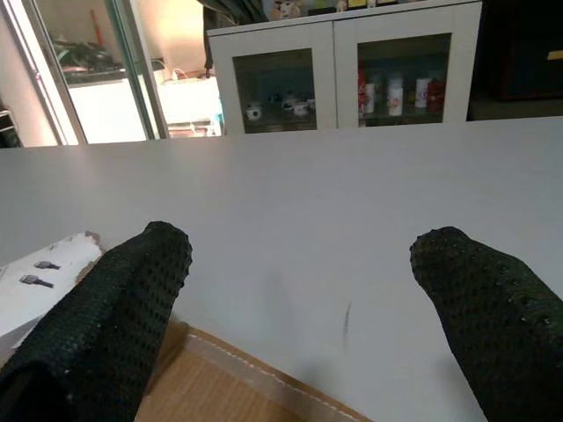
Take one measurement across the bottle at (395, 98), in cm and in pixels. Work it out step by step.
True size ≈ 11.1 cm
Endpoints: (395, 74), (395, 115)
Apparent size = 115 - 74 = 41 px
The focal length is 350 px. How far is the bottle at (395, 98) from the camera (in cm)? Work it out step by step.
Distance from the camera = focal length × true size / apparent size = 350 × 11.1 / 41 = 94.8 cm
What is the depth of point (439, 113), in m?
0.962
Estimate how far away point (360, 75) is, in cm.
96.0
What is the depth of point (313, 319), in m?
0.218
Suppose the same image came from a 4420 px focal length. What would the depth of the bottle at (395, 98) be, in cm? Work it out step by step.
Distance from the camera = focal length × true size / apparent size = 4420 × 11.1 / 41 = 1196.6 cm
